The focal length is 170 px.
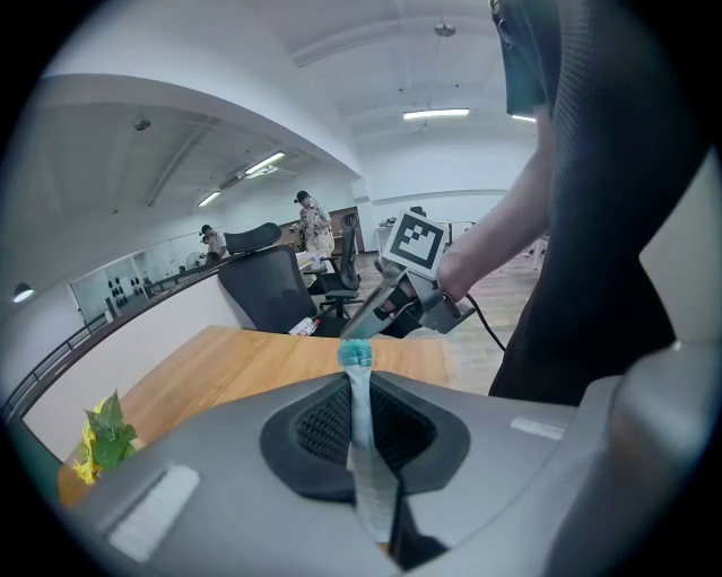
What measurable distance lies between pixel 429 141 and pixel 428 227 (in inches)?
180.10

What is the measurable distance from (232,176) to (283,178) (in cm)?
142.9

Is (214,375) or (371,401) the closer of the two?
(371,401)

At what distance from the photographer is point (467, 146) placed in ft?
9.155

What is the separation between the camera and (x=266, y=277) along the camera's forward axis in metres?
0.934

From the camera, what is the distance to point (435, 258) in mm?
181

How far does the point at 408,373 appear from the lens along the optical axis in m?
0.337

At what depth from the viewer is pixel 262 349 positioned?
479 millimetres

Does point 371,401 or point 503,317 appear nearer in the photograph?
point 371,401

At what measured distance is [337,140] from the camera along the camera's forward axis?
2392mm

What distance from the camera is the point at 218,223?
4.668 meters

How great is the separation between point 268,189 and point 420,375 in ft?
18.476

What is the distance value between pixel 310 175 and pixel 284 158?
2.623ft

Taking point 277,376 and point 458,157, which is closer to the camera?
point 277,376

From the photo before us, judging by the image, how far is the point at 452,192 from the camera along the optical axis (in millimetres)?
3432

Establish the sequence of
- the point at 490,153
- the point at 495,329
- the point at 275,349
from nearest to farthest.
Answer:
1. the point at 275,349
2. the point at 495,329
3. the point at 490,153

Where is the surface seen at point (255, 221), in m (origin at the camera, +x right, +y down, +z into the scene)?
(-3.239, -2.052, 4.568)

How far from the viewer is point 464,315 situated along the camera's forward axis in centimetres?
20.8

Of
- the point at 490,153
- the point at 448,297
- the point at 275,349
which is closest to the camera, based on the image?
the point at 448,297

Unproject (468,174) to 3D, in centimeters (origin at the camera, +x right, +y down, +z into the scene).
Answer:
(247.2, -263.4, 309.5)

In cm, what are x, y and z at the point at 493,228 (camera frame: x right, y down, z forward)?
(17.4, -7.9, 18.4)

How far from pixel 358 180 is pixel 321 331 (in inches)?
158.63

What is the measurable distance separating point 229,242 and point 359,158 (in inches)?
161.46
